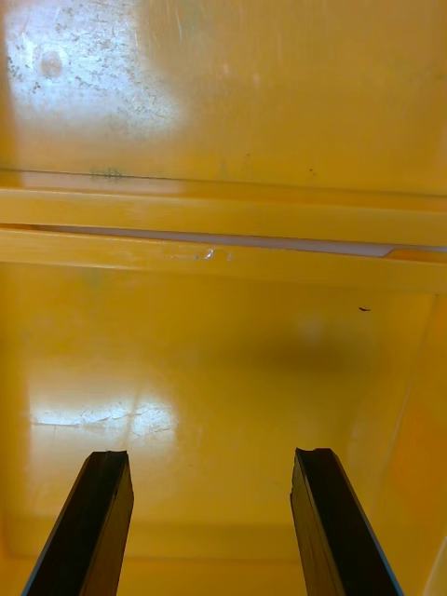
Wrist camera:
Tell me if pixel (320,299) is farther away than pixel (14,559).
Nope.
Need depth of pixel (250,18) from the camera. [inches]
About 7.4 inches.
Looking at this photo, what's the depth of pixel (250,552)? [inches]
About 12.2 inches.
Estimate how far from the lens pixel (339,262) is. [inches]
About 6.5 inches.
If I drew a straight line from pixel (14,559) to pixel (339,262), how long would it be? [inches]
About 14.0 inches.
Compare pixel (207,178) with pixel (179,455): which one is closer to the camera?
Pixel (207,178).
